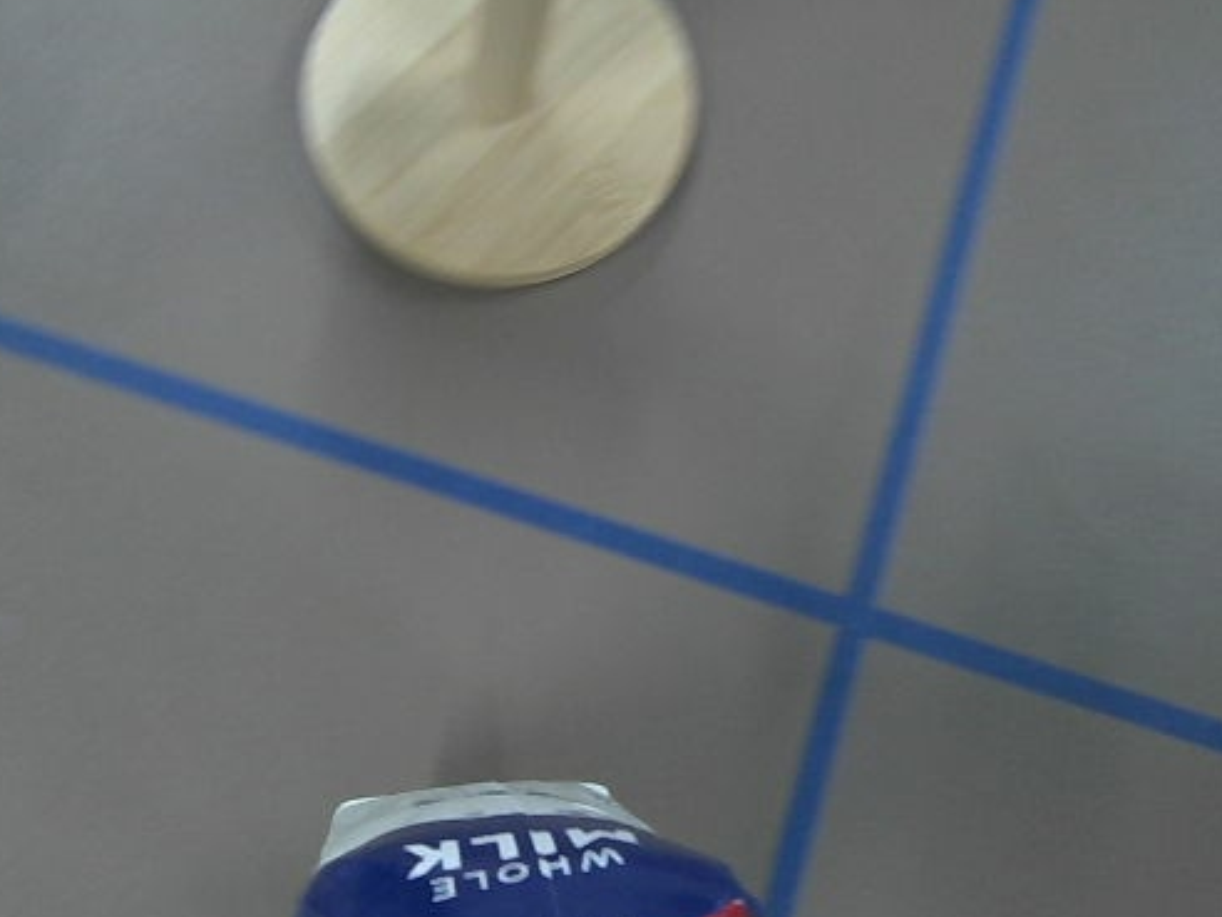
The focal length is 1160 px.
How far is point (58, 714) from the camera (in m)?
0.347
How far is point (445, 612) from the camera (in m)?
0.361
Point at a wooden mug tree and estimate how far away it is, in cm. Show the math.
Position in the image: (505, 90)
Edge pixels: (304, 114), (696, 114)
Size in pixels = 696 - 304 = 392 px
Actual size ≈ 13.0 cm
Depth = focal length * actual size / size in pixels = 1160 * 13.0 / 392 = 38.5 cm
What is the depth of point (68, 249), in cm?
37.3
